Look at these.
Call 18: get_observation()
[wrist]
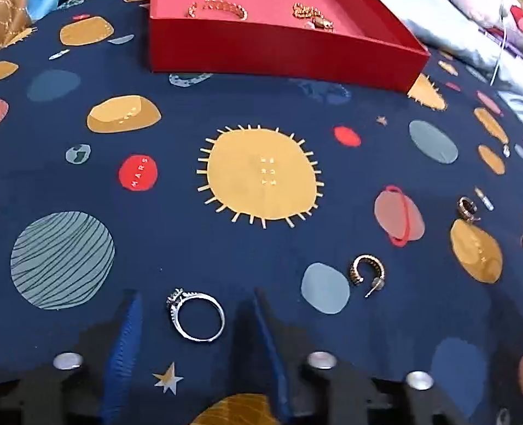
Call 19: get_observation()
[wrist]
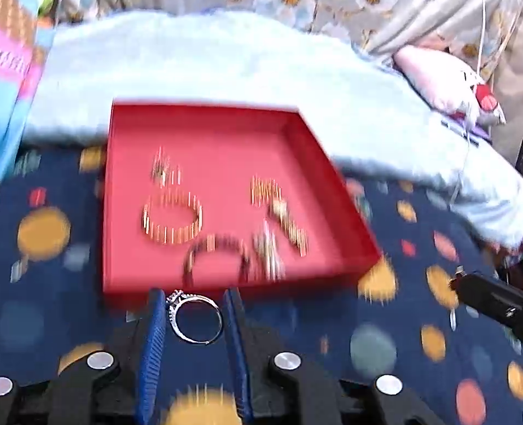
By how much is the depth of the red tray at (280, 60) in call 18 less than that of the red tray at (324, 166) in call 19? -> 14.6 centimeters
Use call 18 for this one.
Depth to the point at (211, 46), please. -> 21.7 centimeters
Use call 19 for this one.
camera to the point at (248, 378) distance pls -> 7.3 centimeters
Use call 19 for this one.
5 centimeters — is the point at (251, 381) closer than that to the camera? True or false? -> false
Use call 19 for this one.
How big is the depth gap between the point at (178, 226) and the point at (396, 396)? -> 25.3 centimeters
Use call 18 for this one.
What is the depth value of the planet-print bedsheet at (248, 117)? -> 20.9 centimeters
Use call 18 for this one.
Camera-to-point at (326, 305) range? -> 14.0 centimeters
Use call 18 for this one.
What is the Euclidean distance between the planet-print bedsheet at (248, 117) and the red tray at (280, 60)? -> 6.7 centimeters
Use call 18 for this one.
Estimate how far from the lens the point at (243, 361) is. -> 11.7 centimeters
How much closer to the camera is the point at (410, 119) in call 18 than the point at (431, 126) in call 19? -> 53.1 centimeters
